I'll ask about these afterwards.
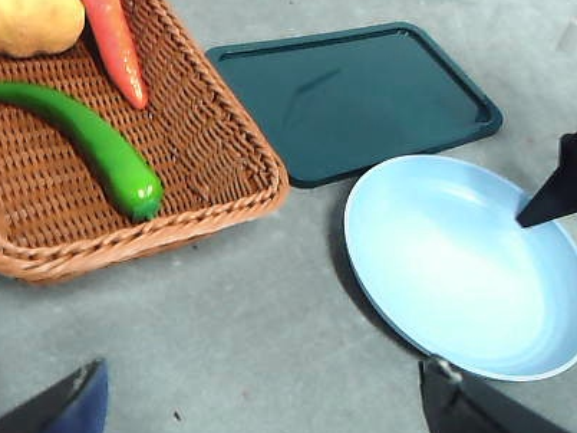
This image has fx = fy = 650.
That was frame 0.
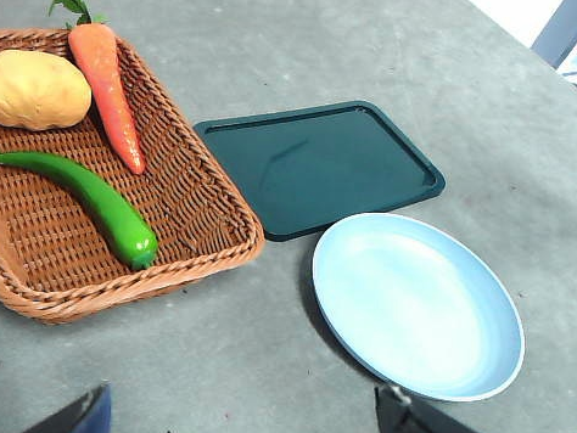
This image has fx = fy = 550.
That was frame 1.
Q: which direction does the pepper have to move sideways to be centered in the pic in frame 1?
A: right
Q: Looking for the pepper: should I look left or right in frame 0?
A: left
